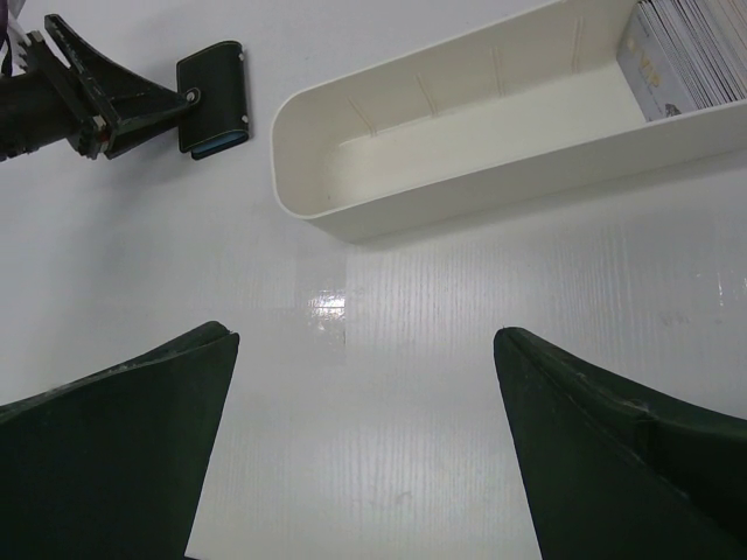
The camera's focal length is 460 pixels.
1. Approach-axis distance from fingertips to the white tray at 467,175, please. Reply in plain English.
0.15 metres from the fingertips.
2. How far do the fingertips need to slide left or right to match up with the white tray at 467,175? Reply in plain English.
It comes to 0.06 metres to the right.
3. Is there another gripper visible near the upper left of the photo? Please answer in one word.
Yes
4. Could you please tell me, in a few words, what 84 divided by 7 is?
It is 12
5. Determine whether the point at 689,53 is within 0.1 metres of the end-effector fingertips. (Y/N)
N
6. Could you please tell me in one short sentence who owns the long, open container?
I'm sorry, but I can't tell who owns it from the photo.
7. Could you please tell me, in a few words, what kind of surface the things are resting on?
A shiny white tabletop
